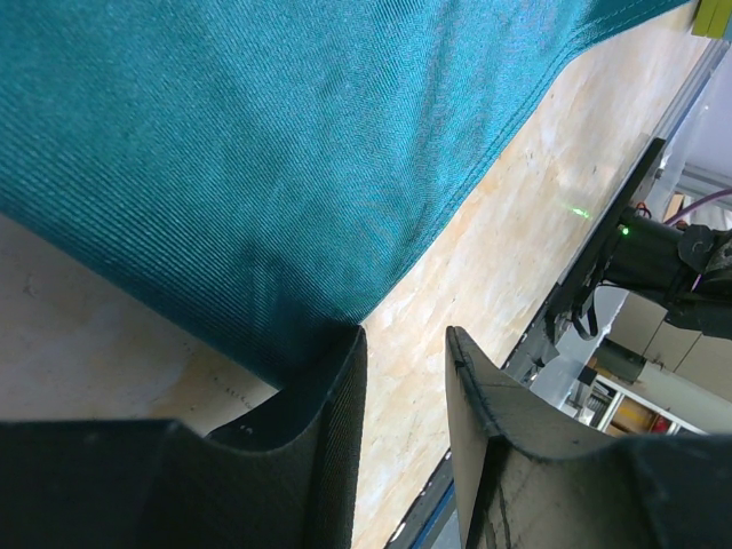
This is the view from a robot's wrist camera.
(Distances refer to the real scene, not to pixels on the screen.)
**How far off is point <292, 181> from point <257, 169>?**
Best guess: 0.009 m.

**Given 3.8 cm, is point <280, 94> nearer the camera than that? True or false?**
false

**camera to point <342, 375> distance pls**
The camera is 0.104 m from point <342, 375>.

